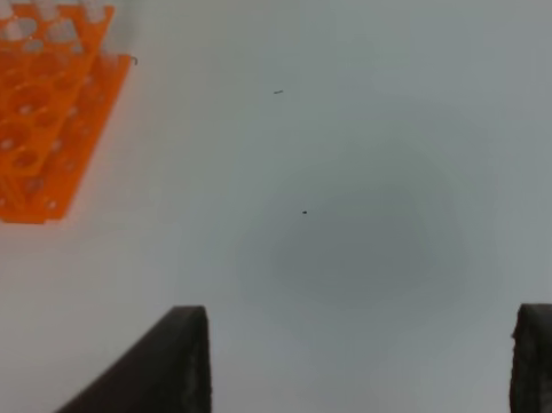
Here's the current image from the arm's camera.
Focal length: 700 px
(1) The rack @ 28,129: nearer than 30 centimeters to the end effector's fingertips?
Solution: no
